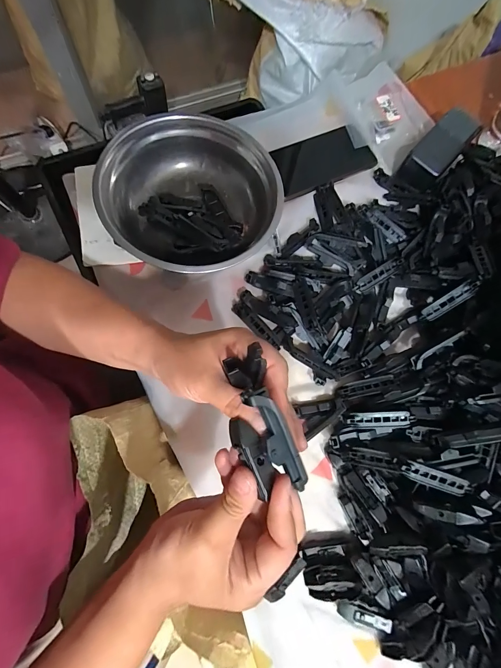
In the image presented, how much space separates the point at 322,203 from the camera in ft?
1.39

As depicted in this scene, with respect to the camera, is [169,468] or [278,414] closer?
[278,414]

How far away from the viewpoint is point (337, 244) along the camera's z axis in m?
0.40

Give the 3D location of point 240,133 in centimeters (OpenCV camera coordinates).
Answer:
(-1.2, -24.3, 37.4)

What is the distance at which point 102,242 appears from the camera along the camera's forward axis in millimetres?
379

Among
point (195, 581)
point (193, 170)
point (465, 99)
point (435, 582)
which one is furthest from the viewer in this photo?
point (465, 99)

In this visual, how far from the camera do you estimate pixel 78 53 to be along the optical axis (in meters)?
0.89

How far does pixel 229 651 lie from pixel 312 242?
0.45m

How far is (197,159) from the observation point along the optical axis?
401mm

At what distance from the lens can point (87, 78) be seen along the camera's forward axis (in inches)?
37.69

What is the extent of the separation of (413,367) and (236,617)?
0.32m

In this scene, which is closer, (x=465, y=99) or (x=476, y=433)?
(x=476, y=433)

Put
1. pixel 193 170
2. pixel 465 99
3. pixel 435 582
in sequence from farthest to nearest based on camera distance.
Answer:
pixel 465 99 > pixel 193 170 > pixel 435 582

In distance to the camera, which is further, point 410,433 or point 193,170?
point 193,170

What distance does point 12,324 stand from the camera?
0.27 m

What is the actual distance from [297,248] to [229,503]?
32.3cm

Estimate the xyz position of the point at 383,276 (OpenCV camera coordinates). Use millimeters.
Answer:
(172, -74, 398)

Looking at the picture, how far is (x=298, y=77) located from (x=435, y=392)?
96.3cm

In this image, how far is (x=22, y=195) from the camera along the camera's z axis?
923 millimetres

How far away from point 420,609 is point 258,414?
0.934 ft

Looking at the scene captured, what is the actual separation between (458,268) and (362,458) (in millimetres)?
247

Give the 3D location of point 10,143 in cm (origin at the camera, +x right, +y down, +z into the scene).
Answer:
(-75.3, -60.0, 96.7)

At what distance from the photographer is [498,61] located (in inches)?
20.58
